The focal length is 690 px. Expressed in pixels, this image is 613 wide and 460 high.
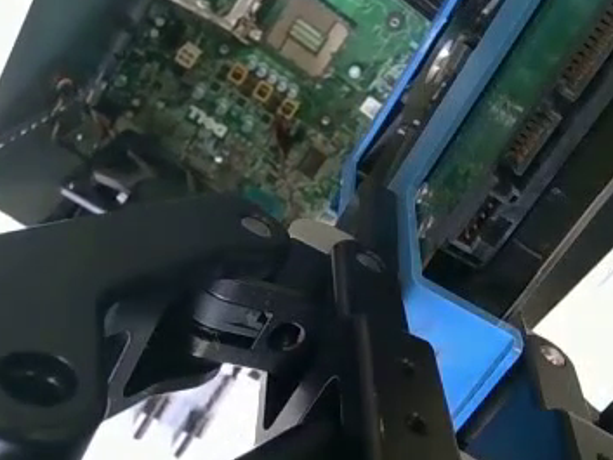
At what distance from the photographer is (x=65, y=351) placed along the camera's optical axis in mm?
75

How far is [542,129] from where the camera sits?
0.436 feet

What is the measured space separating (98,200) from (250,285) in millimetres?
256

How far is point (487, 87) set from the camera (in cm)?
14.2

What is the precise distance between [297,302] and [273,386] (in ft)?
0.046

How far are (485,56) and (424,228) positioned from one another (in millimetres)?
39

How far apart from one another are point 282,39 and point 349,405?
371mm

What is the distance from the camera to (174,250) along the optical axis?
0.096 metres

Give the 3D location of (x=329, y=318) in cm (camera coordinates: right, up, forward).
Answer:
(0.4, -1.3, 10.4)

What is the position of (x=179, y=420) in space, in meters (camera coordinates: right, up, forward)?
(-0.104, -0.159, 0.581)

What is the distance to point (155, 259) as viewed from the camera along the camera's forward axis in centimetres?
9.3

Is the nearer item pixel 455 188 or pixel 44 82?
pixel 455 188

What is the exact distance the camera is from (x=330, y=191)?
18.42 inches

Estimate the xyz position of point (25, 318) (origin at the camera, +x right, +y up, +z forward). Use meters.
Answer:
(-0.030, -0.010, 0.077)

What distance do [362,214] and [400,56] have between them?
294 mm

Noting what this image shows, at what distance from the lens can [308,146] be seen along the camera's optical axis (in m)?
0.456

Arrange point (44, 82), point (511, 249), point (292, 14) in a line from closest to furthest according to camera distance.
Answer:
point (511, 249)
point (44, 82)
point (292, 14)

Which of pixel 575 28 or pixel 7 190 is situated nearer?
pixel 575 28

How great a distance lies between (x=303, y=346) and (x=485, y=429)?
0.036 meters

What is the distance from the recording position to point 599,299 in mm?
495

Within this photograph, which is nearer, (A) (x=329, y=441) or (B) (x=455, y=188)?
(A) (x=329, y=441)

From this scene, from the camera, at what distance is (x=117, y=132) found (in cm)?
43.8

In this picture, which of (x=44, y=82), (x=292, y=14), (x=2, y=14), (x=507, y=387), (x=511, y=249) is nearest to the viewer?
(x=507, y=387)
